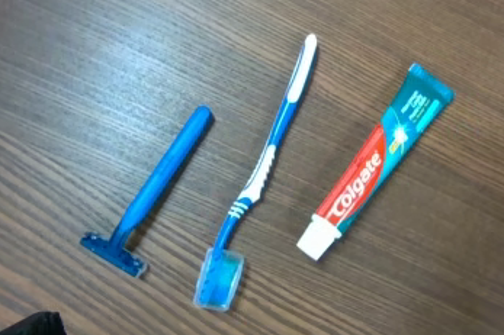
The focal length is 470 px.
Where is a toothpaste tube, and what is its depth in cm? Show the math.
Location: (424, 96)
Edge pixels: (314, 259), (435, 78)
Span in pixels = √((435 − 314)² + (259 − 78)²) = 218 px
Actual span ≈ 14.4 cm
Depth = focal length × actual span ÷ span in pixels = 470 × 14.4 ÷ 218 = 31.0 cm
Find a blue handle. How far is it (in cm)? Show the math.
Location: (201, 118)
Edge pixels: (113, 246), (209, 107)
Span in pixels = √((209 − 113)² + (246 − 107)²) = 169 px
Actual span ≈ 10.3 cm
Depth = focal length × actual span ÷ span in pixels = 470 × 10.3 ÷ 169 = 28.6 cm
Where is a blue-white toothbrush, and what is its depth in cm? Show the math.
Location: (224, 263)
Edge pixels: (208, 308), (307, 37)
Span in pixels = √((307 − 208)² + (308 − 37)²) = 289 px
Actual span ≈ 18.4 cm
Depth = focal length × actual span ÷ span in pixels = 470 × 18.4 ÷ 289 = 29.9 cm
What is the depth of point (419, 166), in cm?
31.2
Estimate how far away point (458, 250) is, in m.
0.31
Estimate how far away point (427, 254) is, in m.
0.30
